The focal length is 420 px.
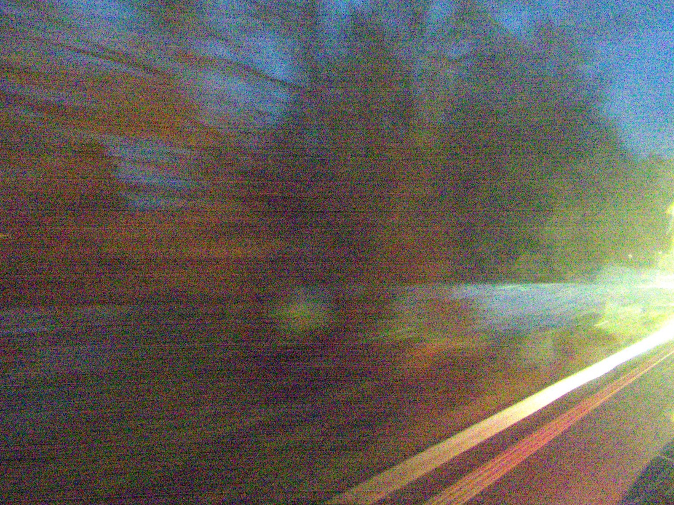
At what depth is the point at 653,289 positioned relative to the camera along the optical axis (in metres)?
15.7

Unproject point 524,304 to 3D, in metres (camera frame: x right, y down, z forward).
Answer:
(6.10, 1.63, 13.69)

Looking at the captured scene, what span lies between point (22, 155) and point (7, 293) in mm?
825

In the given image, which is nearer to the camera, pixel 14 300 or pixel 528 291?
pixel 14 300

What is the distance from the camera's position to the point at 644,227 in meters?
70.2

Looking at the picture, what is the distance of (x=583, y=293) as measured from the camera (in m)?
15.5

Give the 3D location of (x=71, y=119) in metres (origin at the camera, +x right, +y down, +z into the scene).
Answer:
(-1.69, -0.82, 2.64)

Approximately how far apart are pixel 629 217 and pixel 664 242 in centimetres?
2419

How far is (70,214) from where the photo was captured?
273 centimetres

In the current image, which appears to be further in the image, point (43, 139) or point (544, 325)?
point (544, 325)

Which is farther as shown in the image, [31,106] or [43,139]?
[43,139]

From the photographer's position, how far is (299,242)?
338 centimetres

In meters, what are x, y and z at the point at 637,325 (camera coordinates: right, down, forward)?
(5.46, 1.27, 7.66)

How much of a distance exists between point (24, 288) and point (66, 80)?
1.18m

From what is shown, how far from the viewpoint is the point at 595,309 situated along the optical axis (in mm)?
11413

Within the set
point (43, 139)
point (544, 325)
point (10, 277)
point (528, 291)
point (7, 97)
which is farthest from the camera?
point (528, 291)

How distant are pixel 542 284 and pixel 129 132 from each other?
2063 cm

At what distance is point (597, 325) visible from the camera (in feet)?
25.8

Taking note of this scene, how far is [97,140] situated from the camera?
260 centimetres

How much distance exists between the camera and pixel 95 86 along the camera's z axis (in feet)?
7.52

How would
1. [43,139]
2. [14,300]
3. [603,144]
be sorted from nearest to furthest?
1. [14,300]
2. [43,139]
3. [603,144]

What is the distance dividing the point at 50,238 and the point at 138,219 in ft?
1.74

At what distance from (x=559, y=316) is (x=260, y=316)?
761 cm
